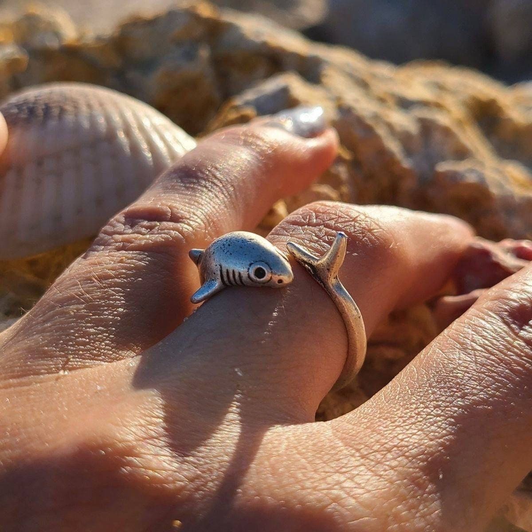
Find the depth of the silver ring.
1) 26 mm
2) 54 mm
3) 108 mm
4) 13 mm
=> 3
Depth to the point at 98,269, please.
1) 116 mm
2) 481 mm
3) 57 mm
4) 236 mm
=> 1
How far does the camera sit from the point at 241,260?
1) 49 mm
2) 108 mm
=> 2
What's the depth of the point at 20,124 in this frame?
1) 390 mm
2) 620 mm
3) 245 mm
4) 154 mm
=> 4
So how far away from us is the point at 257,257 in this picture?
1) 161 mm
2) 108 mm
=> 2
